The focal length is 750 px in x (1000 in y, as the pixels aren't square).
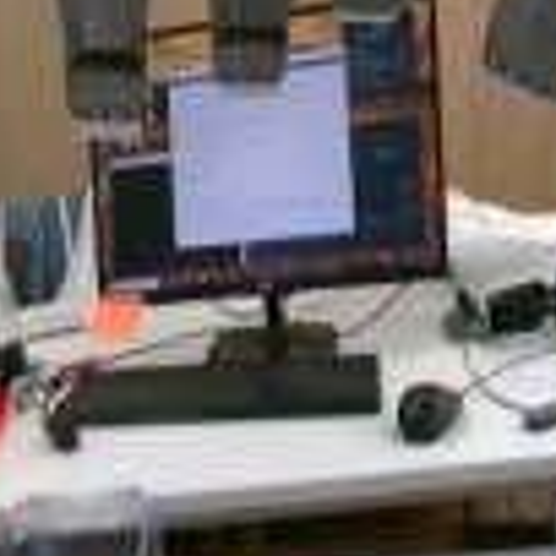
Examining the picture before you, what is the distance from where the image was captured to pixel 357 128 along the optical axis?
3.591ft

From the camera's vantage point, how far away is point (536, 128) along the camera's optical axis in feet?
8.18

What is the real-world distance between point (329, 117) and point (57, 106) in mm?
1742

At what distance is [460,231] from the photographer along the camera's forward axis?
1156 millimetres

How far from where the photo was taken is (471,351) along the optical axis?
3.536 ft

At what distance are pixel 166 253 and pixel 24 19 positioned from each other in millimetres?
1733

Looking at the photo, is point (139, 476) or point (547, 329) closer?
point (139, 476)

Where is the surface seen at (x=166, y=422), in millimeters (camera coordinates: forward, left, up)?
(940, 143, -138)

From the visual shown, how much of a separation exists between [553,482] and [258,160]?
1.742ft

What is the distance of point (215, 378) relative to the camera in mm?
1018

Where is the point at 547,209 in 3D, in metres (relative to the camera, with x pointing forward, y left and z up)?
(2.524, -0.874, 0.168)

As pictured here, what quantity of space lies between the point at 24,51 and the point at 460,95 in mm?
1488

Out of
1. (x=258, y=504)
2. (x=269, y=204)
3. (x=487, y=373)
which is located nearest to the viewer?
(x=258, y=504)

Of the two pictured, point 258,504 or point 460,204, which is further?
point 460,204

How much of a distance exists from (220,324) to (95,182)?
0.30 metres

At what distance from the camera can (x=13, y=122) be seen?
8.483 feet

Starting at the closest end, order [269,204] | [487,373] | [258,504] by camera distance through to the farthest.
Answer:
1. [258,504]
2. [487,373]
3. [269,204]

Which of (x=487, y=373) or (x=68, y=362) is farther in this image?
(x=68, y=362)

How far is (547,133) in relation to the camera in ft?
8.20

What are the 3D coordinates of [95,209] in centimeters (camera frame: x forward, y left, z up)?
(113.4, 28.3, 7.9)

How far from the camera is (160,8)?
257.7 cm

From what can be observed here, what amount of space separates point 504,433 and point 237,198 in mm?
466

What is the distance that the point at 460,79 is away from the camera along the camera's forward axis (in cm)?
245.4
